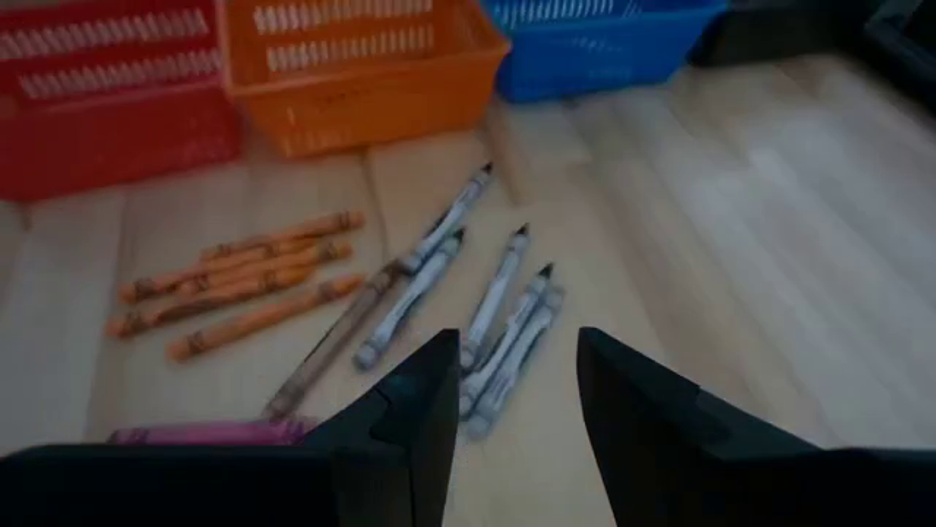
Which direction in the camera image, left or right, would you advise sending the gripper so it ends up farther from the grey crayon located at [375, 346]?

Right.

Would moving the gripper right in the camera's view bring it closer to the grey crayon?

No.

